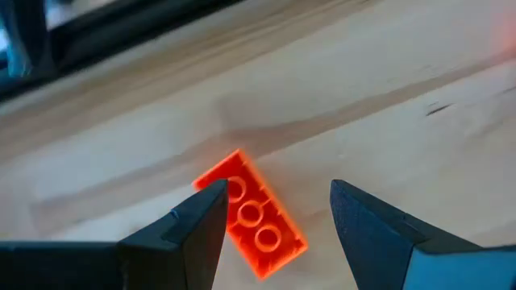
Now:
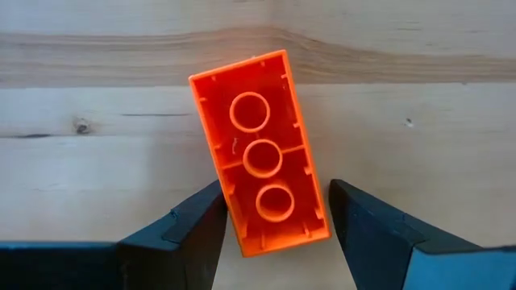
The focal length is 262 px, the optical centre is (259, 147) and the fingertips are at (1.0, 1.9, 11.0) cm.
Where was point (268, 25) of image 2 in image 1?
[226, 131]
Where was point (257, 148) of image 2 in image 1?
[244, 209]
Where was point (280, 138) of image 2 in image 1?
[258, 197]
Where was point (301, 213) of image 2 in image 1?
[290, 239]
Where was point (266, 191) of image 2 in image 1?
[259, 233]
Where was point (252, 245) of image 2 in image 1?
[263, 270]
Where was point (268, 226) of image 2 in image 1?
[270, 256]
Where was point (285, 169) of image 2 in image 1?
[266, 216]
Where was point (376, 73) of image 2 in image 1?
[303, 133]
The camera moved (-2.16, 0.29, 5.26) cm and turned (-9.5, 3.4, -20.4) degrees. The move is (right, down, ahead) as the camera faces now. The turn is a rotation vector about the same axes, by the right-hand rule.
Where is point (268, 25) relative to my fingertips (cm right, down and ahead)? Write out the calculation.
In image 1: (226, 131)
Lens distortion: small
With the camera's turn undone = (226, 131) rotated by (9.5, -3.4, 20.4) degrees = (225, 73)
Shift in y = 73 - 25 = 48 px
Pixels from centre = 73 - 147 = -74 px
Depth = (focal length * move down - pixels from centre * move ahead) / shift = (262 * 0.29 - (-74) * 5.26) / 48 = (75.98 - (-389.24)) / 48 = 465.22 / 48 = 9.7 cm
Right of the camera = (x - centre x) * depth / focal length = (268 - 259) * 9.7 / 262 = 0.3 cm
Down from the camera = (y - centre y) * depth / focal length = (25 - 147) * 9.7 / 262 = -4.5 cm
From the fingertips = (right, down, depth) - fingertips = (0.3, -4.5, 9.7) - (1.0, 1.9, 11.0) = (-0.7, -6.4, -1.3) cm
Between the fingers? no
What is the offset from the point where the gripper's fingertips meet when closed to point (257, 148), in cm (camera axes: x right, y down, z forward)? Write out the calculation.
In image 1: (244, 209)
Lens distortion: small
With the camera's turn undone = (244, 209) rotated by (9.5, -3.4, 20.4) degrees = (216, 154)
Shift in x = 216 - 257 = -41 px
Pixels from centre = 216 - 259 = -43 px
Depth = (focal length * move right - pixels from centre * move ahead) / shift = (262 * (-2.16) - (-43) * 5.26) / (-41) = (-565.92 - (-226.18)) / (-41) = -339.74 / (-41) = 8.3 cm
Right of the camera = (x - centre x) * depth / focal length = (257 - 259) * 8.3 / 262 = -0.1 cm
Down from the camera = (y - centre y) * depth / focal length = (148 - 147) * 8.3 / 262 = 0.0 cm
From the fingertips = (right, down, depth) - fingertips = (-0.1, 0.0, 8.3) - (1.0, 1.9, 11.0) = (-1.1, -1.9, -2.7) cm
Between the fingers? no
